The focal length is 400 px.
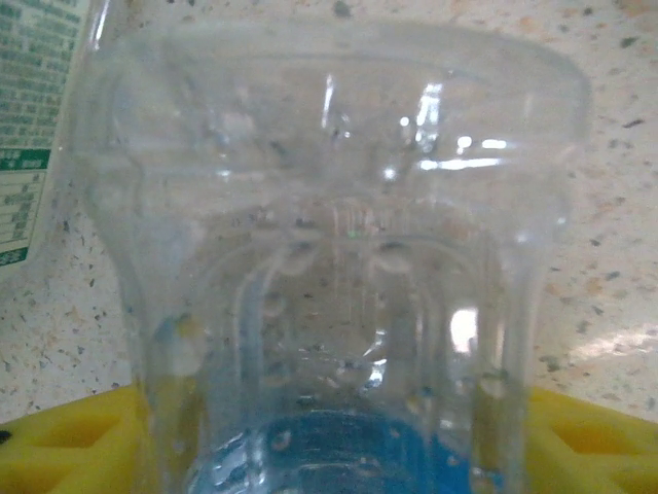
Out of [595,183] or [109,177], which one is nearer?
[595,183]

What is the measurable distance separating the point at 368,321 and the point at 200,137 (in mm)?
59

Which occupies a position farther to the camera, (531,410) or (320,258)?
(320,258)

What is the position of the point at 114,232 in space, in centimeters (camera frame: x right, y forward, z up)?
(-5.7, 10.7, 0.4)

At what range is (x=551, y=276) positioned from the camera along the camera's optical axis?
8.5 centimetres

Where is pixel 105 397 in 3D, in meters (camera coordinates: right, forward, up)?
(-0.043, 0.075, -0.029)

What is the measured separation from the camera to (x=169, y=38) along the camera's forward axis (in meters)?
0.094

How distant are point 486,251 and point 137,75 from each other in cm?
9.3

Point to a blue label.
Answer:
(350, 455)

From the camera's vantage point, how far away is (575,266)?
0.273 ft

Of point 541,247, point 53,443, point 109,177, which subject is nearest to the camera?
point 53,443

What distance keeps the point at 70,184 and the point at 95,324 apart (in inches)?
1.59

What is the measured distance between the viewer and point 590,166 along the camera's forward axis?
79 millimetres

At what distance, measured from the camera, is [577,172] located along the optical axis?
0.261 feet

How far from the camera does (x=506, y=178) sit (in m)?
0.084

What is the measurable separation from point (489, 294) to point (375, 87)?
52 mm

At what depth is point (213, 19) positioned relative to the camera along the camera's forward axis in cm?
9.0

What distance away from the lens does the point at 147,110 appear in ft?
0.324
